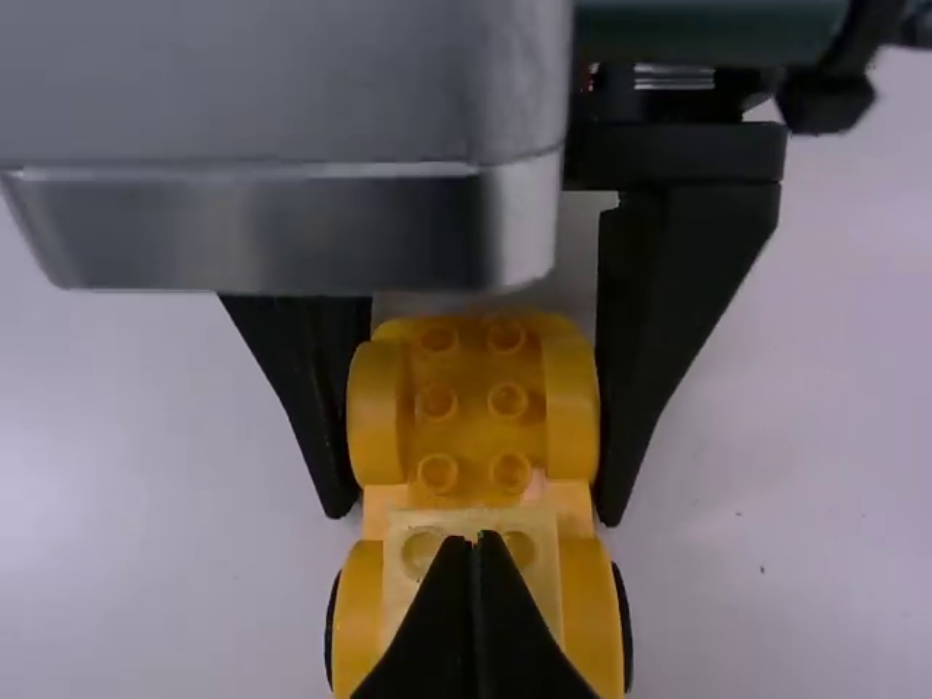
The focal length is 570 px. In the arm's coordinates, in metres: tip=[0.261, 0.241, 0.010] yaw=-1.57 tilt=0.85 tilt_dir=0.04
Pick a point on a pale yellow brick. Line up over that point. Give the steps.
Pale yellow brick: pixel (540, 561)
Where the gripper would land: (482, 575)
Gap right in the picture ≈ 0.012 m
Gap up in the picture ≈ 0.001 m
Picture right, in the arm's axes = (cos(yaw), sin(yaw)) = (cos(-1.57), sin(-1.57)) = (0.001, -1.000)
Picture up, in the arm's axes = (-sin(yaw), cos(yaw)) = (1.000, 0.001)
Move = gap right · picture right + gap up · picture up = 0.012 · (0.001, -1.000) + 0.001 · (1.000, 0.001) = (0.001, -0.012) m
New position = tip + move = (0.261, 0.241) + (0.001, -0.012) = (0.262, 0.229) m
Distance to move = √(0.001² + (-0.012)²) = 0.012 m
Lined up to begin with (within 0.02 m)? 0.012 < 0.02, so yes
